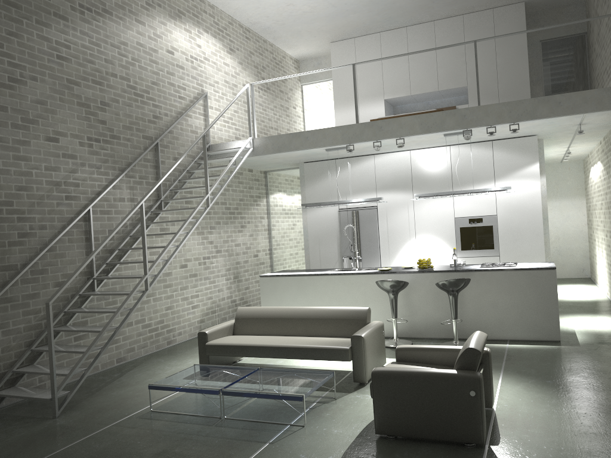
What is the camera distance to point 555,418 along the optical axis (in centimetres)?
434

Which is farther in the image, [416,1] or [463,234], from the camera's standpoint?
[416,1]

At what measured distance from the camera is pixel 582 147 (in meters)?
10.8

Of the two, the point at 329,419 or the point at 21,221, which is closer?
the point at 329,419

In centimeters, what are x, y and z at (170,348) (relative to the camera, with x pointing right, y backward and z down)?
(-206, -805, 182)

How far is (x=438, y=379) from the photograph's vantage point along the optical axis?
13.0 ft

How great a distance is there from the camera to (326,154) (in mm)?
9445

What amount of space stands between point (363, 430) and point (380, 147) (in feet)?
18.6

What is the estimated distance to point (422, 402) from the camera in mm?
3995

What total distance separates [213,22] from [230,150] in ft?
8.82

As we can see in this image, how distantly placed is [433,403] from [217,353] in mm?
2980

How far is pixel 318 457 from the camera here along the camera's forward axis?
153 inches

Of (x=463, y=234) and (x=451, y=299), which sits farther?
(x=463, y=234)

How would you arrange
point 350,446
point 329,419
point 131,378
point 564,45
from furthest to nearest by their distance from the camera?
1. point 564,45
2. point 131,378
3. point 329,419
4. point 350,446

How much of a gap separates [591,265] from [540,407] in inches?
388

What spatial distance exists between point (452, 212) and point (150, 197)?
5.08 meters

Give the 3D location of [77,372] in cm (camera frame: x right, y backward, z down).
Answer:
(-235, -546, 148)

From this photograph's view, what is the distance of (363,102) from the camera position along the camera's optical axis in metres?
12.1

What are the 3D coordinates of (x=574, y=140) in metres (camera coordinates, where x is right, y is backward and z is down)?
(4.92, -9.69, -1.62)

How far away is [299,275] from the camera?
8366 millimetres

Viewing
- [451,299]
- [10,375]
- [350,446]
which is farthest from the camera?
[451,299]

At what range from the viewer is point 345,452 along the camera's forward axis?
394cm

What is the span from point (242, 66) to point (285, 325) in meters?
6.29
